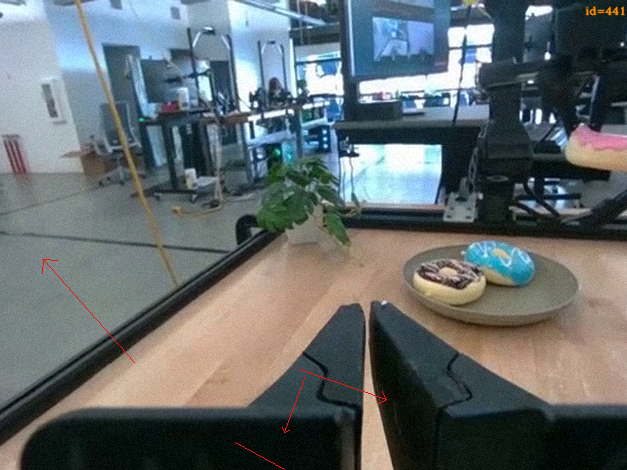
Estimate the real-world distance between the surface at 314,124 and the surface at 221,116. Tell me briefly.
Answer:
Roughly 3.2 feet in a straight line.
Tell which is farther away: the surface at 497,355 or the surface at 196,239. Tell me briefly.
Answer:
Looks like the surface at 196,239.
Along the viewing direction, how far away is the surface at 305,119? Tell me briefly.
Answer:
It's 14.2 feet away.
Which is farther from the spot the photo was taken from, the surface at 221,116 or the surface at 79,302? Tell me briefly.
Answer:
Farther: the surface at 221,116
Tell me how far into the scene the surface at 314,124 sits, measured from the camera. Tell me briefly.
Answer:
Around 13.9 feet.
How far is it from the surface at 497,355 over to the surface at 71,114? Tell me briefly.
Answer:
18.3 feet
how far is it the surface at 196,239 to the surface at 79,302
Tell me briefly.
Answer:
Around 2.9 feet.
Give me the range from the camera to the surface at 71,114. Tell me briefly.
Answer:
It's about 16.0 feet away.
